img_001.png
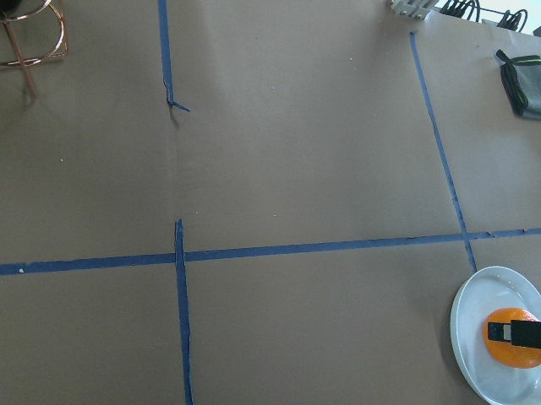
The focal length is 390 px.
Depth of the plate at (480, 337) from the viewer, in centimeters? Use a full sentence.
The z-distance from the camera to the plate at (480, 337) is 51.2 centimeters.

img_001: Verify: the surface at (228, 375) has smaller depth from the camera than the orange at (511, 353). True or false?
true

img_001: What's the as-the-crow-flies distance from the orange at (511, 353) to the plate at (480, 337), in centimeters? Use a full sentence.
From the orange at (511, 353) to the plate at (480, 337) it is 3.9 centimeters.

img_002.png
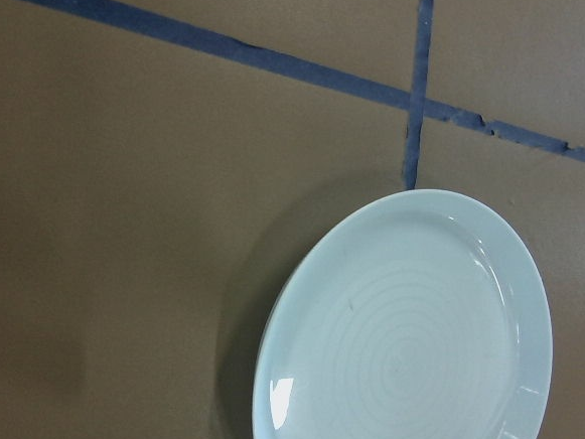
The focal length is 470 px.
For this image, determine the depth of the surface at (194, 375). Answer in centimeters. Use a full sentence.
Relative to the camera, the surface at (194, 375) sits at a depth of 19.7 centimeters.

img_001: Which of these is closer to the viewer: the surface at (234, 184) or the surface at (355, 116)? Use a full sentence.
Checking the surface at (234, 184) against the surface at (355, 116), the one with less depth is the surface at (234, 184).

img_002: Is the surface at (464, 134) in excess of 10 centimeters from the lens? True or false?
true

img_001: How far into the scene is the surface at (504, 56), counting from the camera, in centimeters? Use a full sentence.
The camera is separated from the surface at (504, 56) by 71.7 centimeters.

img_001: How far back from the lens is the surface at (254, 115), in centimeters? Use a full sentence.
Measured from the camera, the surface at (254, 115) is 48.2 centimeters away.

